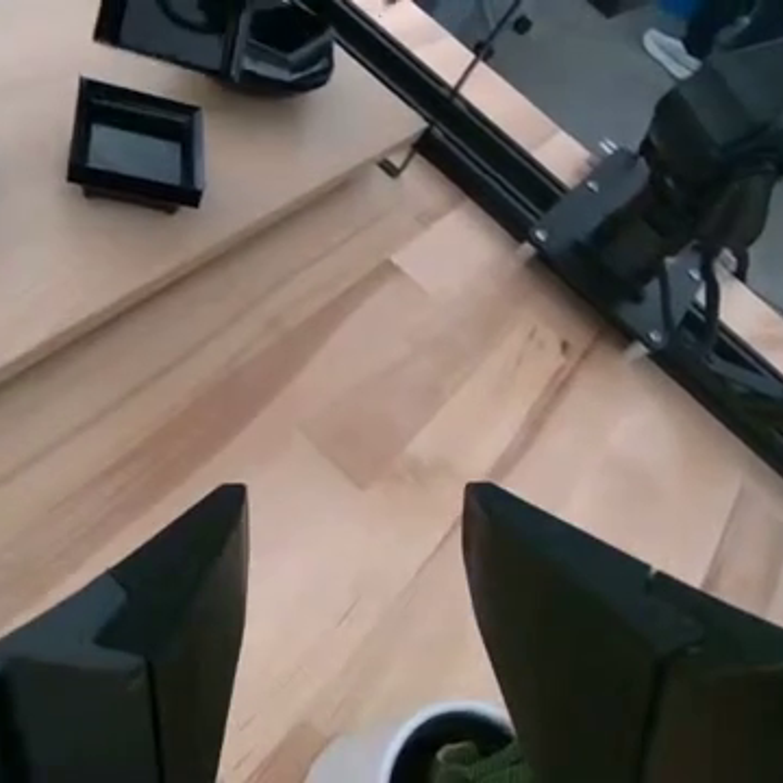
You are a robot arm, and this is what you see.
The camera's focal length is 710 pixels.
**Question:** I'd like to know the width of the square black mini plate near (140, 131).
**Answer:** My estimate is 6.2 cm.

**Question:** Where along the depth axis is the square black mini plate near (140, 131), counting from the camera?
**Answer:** I'd say 35.3 cm.

